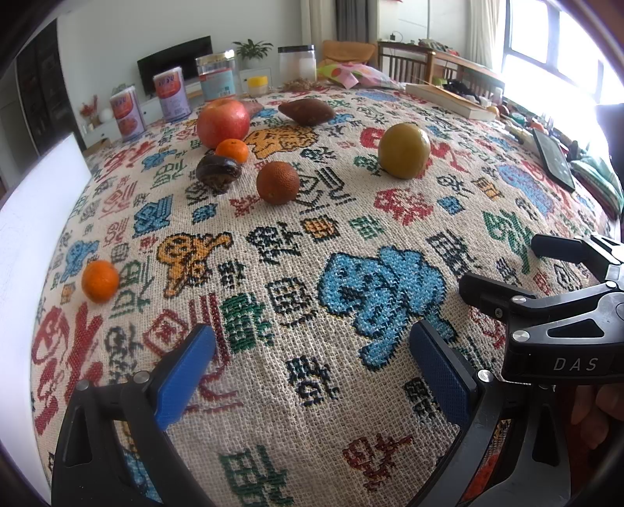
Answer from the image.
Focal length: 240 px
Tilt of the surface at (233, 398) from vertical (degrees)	90
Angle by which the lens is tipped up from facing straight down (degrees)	40
